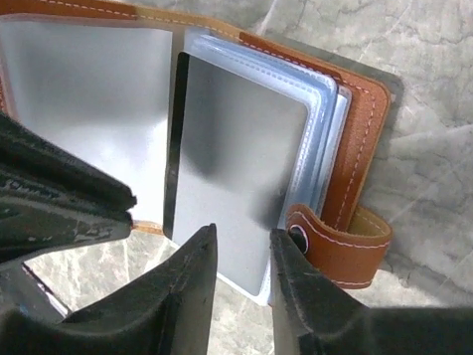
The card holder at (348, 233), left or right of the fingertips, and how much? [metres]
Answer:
right: 0.033 m
